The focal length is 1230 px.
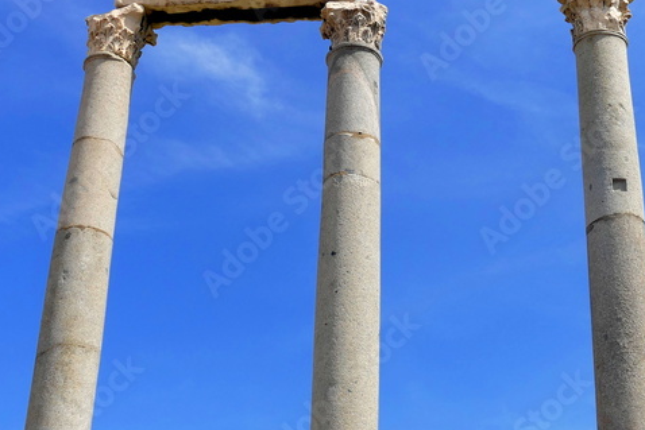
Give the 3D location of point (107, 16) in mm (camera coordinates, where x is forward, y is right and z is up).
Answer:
(22107, -3799, 3516)

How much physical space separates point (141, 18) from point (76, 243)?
483 centimetres

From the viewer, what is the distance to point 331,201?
19269 millimetres

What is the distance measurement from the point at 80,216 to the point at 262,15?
5.29 meters

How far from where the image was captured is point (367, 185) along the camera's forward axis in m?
19.3

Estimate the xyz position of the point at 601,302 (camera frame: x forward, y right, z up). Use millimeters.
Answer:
(17825, 4088, -1287)

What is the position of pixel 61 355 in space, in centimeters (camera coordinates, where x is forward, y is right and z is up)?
(1854, -386, -208)

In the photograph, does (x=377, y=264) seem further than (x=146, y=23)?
No

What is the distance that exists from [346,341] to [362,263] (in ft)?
4.48

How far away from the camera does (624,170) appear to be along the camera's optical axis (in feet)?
61.7

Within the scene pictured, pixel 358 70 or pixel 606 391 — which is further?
pixel 358 70

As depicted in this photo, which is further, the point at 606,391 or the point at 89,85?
the point at 89,85

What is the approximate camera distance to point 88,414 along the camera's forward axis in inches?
725

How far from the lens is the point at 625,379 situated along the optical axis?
16970 millimetres

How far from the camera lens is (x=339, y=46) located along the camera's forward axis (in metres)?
21.0

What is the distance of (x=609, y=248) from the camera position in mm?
18156

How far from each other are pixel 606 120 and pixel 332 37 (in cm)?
502

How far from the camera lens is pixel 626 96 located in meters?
19.7

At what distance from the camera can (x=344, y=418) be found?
1721 centimetres

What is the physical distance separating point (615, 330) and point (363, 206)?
432 cm

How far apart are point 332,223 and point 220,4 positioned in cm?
545
